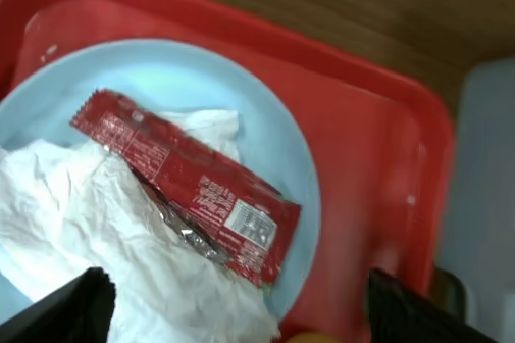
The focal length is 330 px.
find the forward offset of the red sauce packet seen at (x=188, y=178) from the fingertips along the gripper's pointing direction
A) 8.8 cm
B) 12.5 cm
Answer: A
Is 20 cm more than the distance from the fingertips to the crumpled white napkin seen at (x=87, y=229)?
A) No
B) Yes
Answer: B
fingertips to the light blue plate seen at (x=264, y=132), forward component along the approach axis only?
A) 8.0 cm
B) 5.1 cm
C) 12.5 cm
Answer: C
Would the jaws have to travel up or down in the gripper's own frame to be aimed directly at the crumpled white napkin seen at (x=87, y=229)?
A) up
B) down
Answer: B
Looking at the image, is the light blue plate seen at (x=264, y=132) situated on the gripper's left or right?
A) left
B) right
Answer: B
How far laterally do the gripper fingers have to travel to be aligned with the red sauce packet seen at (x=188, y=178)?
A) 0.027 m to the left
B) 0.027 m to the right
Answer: A
